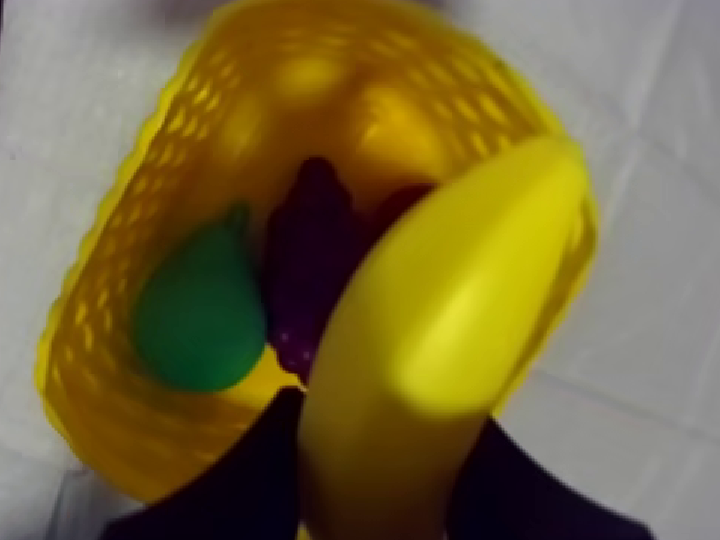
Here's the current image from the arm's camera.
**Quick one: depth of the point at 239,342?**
~24.7 cm

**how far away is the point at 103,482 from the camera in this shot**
~30.8 cm

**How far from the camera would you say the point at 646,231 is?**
~34.2 cm

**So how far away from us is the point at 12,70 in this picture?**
~23.9 cm

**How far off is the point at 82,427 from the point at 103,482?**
~13.4 cm

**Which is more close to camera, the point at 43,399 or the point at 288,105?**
the point at 43,399

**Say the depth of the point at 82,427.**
~20.2 cm

